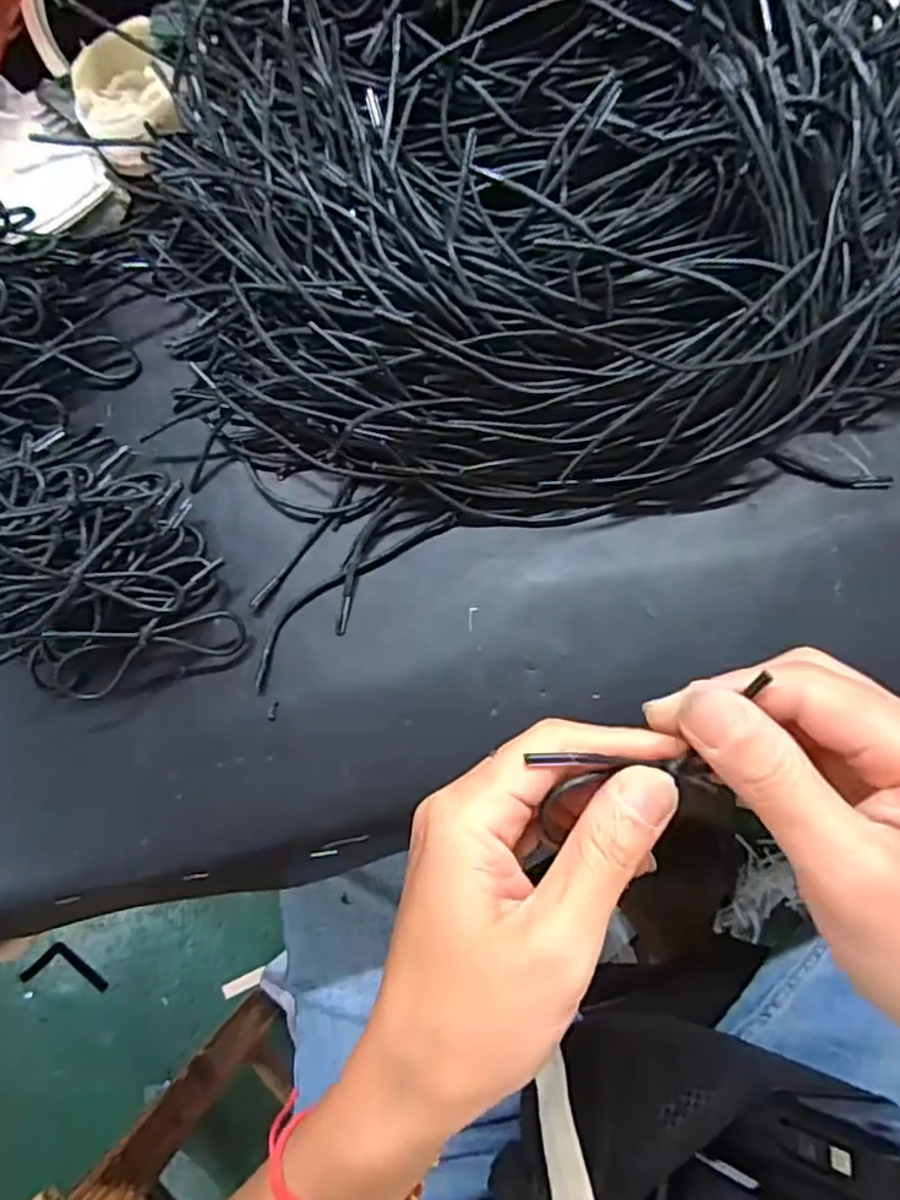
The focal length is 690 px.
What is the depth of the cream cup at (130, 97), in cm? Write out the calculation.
Edge pixels: (102, 34), (145, 173)
Physical span ~ 6.6 cm
Apparent span = sqrt((145 - 102)**2 + (173 - 34)**2) = 145 px
Depth = focal length * physical span / apparent span = 690 * 6.6 / 145 = 31.4 cm
